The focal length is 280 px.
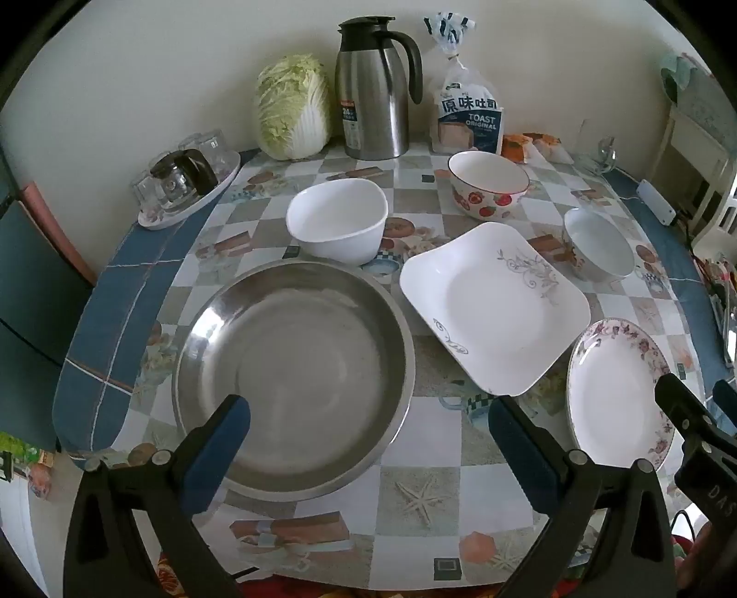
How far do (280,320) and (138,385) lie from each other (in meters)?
0.217

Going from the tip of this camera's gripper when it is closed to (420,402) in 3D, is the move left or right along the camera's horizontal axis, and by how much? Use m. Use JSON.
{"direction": "right", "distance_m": 0.047}

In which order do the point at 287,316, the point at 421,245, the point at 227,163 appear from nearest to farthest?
the point at 287,316, the point at 421,245, the point at 227,163

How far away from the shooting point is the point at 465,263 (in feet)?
0.984

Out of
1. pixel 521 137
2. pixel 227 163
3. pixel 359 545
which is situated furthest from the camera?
pixel 227 163

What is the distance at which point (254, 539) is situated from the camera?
0.174m

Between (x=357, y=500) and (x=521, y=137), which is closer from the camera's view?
(x=357, y=500)

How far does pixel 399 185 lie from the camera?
405mm

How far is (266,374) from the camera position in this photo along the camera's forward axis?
0.263 m

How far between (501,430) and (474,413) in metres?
0.147

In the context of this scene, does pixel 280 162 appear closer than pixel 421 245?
No

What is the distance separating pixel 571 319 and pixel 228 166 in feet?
2.203

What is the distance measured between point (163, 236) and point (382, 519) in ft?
1.849

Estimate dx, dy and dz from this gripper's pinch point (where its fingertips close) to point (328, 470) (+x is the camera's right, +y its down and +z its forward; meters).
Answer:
(-0.031, 0.091, 0.073)

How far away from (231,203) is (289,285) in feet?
0.865

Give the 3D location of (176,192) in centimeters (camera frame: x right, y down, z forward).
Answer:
(-37.1, -23.9, 41.7)

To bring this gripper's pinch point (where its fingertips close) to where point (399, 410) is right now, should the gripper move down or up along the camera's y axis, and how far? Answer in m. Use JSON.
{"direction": "down", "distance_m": 0.037}

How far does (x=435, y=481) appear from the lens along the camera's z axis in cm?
19.8

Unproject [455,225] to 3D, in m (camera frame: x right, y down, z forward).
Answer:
(0.117, -0.121, 0.349)

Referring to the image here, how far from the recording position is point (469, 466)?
0.202 meters

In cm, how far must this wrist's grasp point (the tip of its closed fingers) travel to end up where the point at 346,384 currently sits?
12.6

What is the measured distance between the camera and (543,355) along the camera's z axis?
0.743 ft

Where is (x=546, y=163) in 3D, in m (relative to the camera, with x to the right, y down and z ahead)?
(0.373, -0.317, 0.438)

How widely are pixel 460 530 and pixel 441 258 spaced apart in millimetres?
265

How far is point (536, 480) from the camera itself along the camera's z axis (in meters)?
0.064

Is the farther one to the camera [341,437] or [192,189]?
[192,189]

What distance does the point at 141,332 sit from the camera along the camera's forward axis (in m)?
0.308
